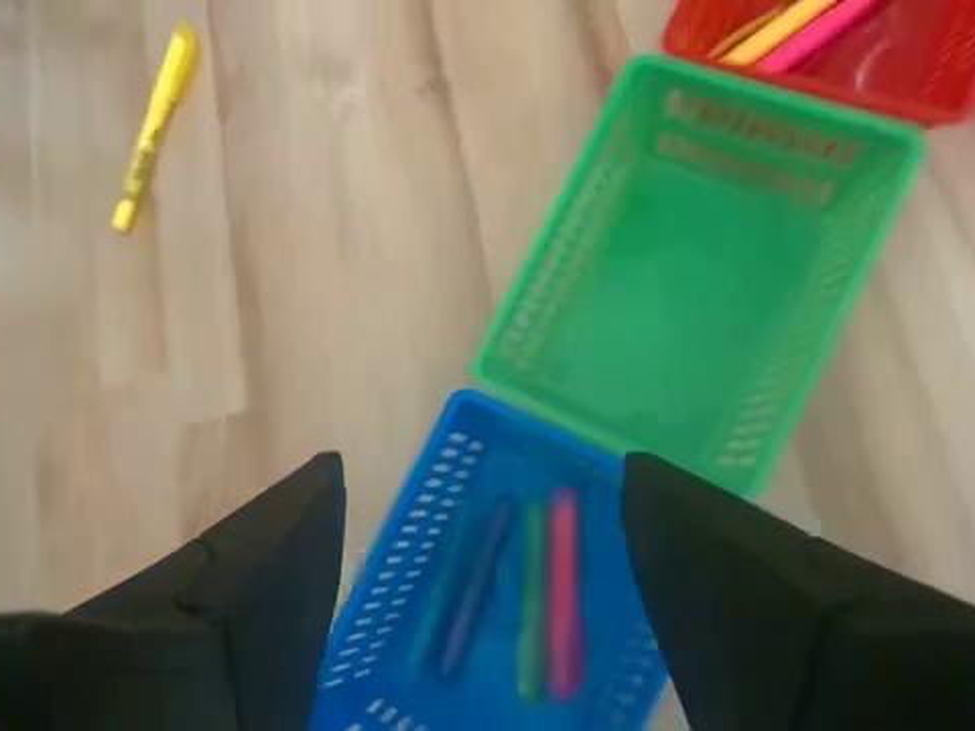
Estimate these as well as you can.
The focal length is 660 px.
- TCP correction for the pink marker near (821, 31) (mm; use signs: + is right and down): [+169, -96]
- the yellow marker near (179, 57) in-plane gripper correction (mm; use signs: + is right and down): [-161, -94]
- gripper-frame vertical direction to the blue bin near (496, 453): down
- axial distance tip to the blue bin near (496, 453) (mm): 177
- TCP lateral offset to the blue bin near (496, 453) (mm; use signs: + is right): +23
